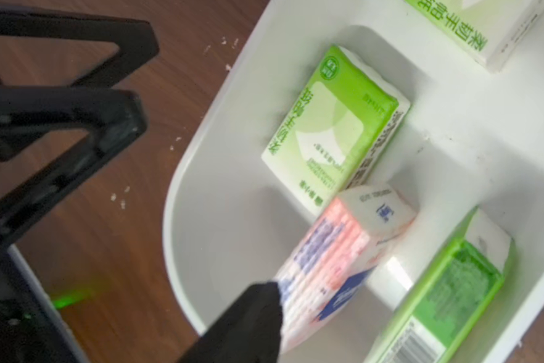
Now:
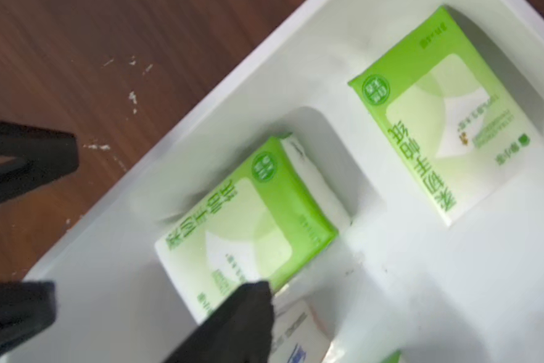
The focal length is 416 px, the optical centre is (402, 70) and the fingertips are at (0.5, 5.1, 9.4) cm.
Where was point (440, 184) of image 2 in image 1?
[470, 30]
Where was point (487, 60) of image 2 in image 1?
out of view
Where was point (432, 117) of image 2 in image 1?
out of view
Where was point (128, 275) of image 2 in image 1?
[249, 193]
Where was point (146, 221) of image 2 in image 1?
[249, 138]
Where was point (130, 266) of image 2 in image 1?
[249, 185]
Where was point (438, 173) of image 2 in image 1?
[466, 22]
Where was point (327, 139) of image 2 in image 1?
[380, 47]
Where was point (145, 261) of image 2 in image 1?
[261, 183]
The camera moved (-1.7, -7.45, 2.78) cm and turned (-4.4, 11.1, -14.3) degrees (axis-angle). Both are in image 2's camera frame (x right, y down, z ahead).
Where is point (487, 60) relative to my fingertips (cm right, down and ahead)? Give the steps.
In image 1: out of view, so can't triangulate
Depth ≈ 19.0 cm
Right of the camera = (x − centre x) × depth / focal length = (487 − 402) × 19.0 / 416 = 3.9 cm
Down from the camera = (y − centre y) × depth / focal length = (60 − 70) × 19.0 / 416 = -0.5 cm
From the fingertips = (right, down, depth) − fingertips = (3.9, -0.5, 19.0) − (0.5, 5.1, 9.4) = (3.4, -5.6, 9.6) cm
Would the fingertips close on that exact spot? no
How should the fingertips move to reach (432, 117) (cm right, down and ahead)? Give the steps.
In image 1: out of view, so can't triangulate
Depth ≈ 17.9 cm
Right of the camera = (x − centre x) × depth / focal length = (432 − 402) × 17.9 / 416 = 1.3 cm
Down from the camera = (y − centre y) × depth / focal length = (117 − 70) × 17.9 / 416 = 2.0 cm
From the fingertips = (right, down, depth) − fingertips = (1.3, 2.0, 17.9) − (0.5, 5.1, 9.4) = (0.8, -3.1, 8.5) cm
Would the fingertips close on that exact spot? no
